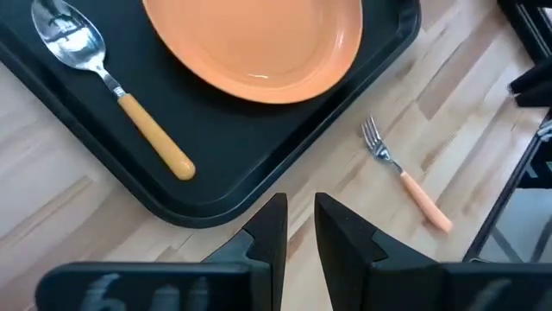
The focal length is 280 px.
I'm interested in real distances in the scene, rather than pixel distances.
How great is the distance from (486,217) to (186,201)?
1.496 feet

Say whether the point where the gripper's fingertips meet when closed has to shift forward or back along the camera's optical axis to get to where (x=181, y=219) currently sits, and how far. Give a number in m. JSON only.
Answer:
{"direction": "forward", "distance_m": 0.145}

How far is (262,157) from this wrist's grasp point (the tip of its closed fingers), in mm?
205

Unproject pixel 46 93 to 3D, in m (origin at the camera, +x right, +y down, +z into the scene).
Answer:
(-0.191, -0.053, 0.227)

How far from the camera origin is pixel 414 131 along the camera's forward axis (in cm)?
40.4

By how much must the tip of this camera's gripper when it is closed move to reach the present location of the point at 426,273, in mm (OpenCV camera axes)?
(12, -2, -69)

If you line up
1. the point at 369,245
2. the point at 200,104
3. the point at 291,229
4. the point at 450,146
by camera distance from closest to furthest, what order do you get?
the point at 369,245 < the point at 200,104 < the point at 291,229 < the point at 450,146

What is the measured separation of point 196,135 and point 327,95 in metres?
0.169

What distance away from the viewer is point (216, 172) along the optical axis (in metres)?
0.292

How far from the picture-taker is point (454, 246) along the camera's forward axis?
1.344ft

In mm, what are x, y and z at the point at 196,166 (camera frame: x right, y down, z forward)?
(-83, 8, 285)

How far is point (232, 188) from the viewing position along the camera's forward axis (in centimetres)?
29.6

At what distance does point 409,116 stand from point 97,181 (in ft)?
1.295

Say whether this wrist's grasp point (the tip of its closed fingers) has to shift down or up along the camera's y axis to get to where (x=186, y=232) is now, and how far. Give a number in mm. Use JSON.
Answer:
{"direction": "down", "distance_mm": 55}

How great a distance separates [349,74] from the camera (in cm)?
36.7

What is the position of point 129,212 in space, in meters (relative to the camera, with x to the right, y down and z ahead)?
(-0.138, 0.051, 0.259)

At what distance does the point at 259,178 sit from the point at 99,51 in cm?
19.3

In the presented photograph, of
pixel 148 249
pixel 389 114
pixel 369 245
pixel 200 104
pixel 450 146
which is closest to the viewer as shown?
pixel 369 245

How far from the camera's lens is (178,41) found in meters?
0.281

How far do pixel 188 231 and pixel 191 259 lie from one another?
28 millimetres

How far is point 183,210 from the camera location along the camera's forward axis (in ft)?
0.884

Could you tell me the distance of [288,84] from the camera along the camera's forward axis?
317 mm

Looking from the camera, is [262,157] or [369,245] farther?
[262,157]

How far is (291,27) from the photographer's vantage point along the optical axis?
337 millimetres

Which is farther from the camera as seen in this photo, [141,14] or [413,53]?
[413,53]

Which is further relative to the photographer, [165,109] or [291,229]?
[291,229]

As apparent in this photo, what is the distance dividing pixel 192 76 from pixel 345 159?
20.6 centimetres
